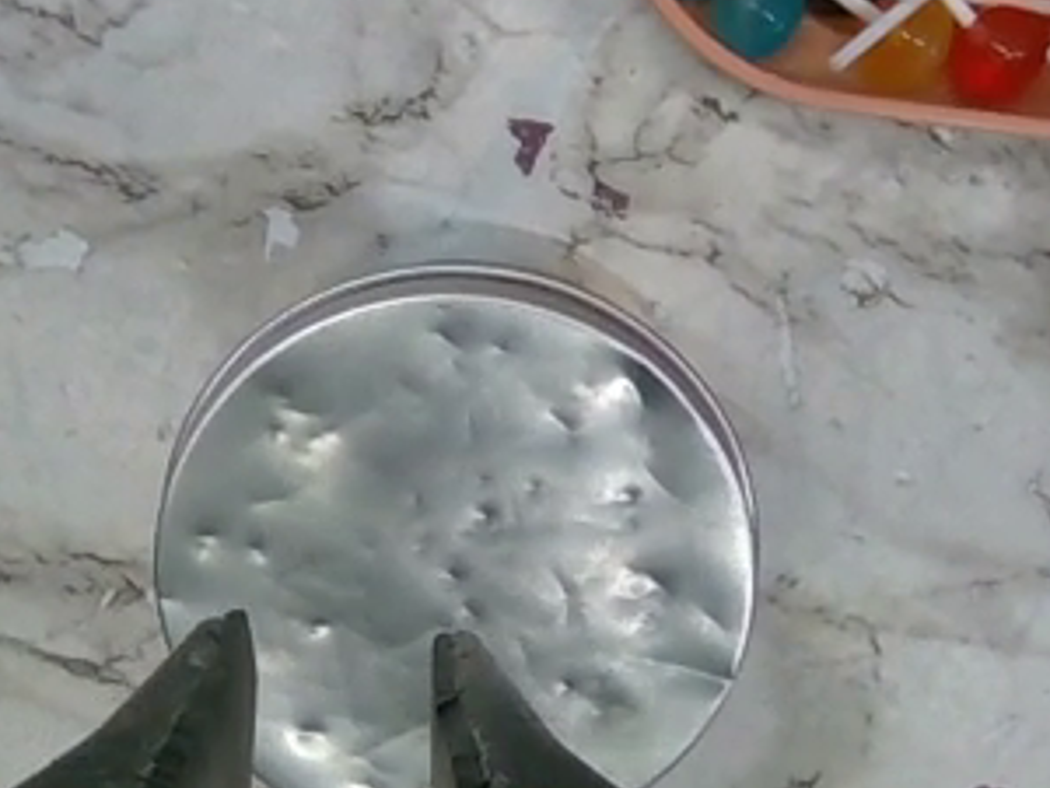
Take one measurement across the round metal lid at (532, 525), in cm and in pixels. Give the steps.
Real size ~ 8.2 cm
Edge pixels: (167, 621), (742, 470)
Size in pixels = sqrt((742 - 167)**2 + (621 - 470)**2) = 594 px
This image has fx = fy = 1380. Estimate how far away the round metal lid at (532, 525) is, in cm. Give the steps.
Distance from the camera = focal length * real size / size in pixels = 1380 * 8.2 / 594 = 19.1 cm
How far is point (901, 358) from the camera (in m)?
0.239
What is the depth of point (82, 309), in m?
0.253
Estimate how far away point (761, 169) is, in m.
0.232
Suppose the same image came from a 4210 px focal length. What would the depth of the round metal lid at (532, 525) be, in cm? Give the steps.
Distance from the camera = focal length * real size / size in pixels = 4210 * 8.2 / 594 = 58.1 cm
